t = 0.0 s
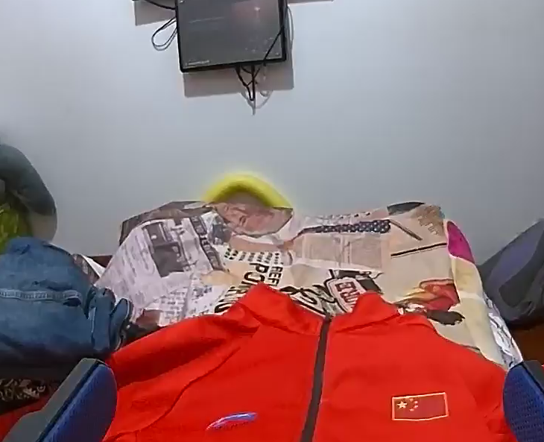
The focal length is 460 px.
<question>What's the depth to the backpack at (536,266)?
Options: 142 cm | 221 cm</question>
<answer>142 cm</answer>
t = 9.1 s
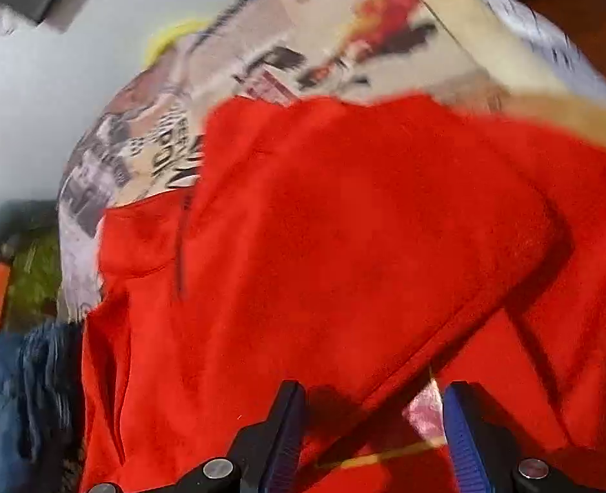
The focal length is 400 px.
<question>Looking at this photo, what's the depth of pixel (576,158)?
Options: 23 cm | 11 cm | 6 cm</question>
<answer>11 cm</answer>
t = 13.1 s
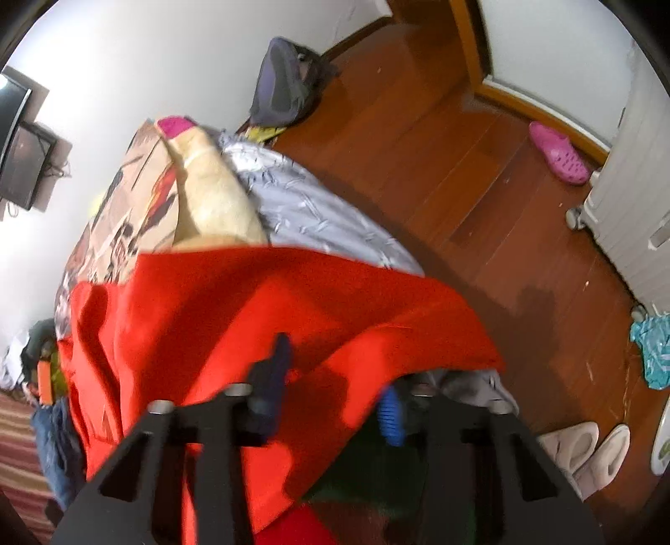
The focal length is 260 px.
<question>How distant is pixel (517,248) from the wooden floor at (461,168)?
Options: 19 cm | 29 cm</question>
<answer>29 cm</answer>
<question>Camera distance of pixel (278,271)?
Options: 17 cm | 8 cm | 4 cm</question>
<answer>17 cm</answer>
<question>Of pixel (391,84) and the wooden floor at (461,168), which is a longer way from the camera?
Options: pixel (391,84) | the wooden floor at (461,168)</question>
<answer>pixel (391,84)</answer>
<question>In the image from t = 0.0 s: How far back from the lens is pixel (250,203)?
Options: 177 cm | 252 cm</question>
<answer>177 cm</answer>
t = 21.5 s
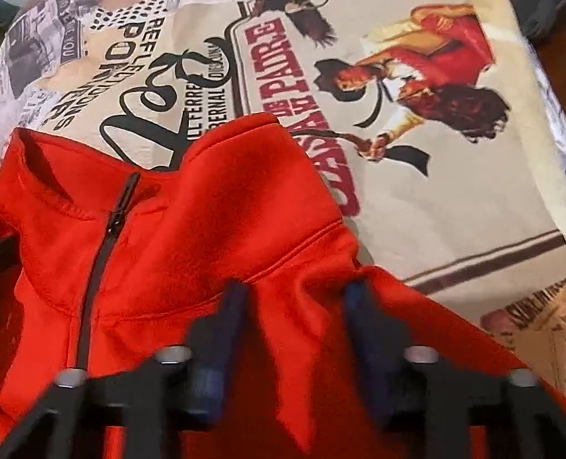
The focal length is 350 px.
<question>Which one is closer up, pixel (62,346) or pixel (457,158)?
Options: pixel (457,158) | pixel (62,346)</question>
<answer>pixel (62,346)</answer>
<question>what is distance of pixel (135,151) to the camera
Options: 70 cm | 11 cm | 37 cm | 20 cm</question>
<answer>20 cm</answer>
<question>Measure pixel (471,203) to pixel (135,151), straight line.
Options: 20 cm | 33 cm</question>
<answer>20 cm</answer>
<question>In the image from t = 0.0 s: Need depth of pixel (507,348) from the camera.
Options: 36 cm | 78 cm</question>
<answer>78 cm</answer>
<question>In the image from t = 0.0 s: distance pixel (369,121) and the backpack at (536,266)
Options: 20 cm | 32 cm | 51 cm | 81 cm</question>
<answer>81 cm</answer>
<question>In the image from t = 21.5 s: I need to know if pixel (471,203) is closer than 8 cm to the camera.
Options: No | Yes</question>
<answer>No</answer>
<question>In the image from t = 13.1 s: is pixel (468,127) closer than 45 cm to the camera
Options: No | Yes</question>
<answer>No</answer>
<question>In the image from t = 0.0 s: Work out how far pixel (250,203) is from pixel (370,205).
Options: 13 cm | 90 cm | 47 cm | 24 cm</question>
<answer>47 cm</answer>
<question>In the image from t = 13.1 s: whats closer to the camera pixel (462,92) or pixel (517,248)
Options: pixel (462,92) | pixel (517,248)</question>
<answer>pixel (517,248)</answer>
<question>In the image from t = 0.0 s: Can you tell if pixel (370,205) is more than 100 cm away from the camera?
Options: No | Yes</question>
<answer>Yes</answer>
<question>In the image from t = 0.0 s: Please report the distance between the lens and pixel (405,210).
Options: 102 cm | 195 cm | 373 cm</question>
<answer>102 cm</answer>
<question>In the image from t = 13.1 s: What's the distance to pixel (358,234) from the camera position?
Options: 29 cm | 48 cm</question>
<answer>29 cm</answer>
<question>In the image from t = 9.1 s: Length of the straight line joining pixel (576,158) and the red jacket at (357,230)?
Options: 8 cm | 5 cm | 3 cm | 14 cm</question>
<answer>8 cm</answer>
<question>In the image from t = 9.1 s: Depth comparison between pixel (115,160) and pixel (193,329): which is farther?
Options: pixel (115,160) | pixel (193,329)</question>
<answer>pixel (115,160)</answer>
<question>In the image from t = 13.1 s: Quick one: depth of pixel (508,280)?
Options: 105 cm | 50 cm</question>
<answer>50 cm</answer>
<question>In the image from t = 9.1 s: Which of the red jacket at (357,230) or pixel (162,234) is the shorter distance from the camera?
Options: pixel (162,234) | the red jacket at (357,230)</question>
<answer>the red jacket at (357,230)</answer>
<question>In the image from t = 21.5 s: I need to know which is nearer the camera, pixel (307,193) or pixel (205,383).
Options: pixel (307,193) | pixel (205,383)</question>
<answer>pixel (205,383)</answer>
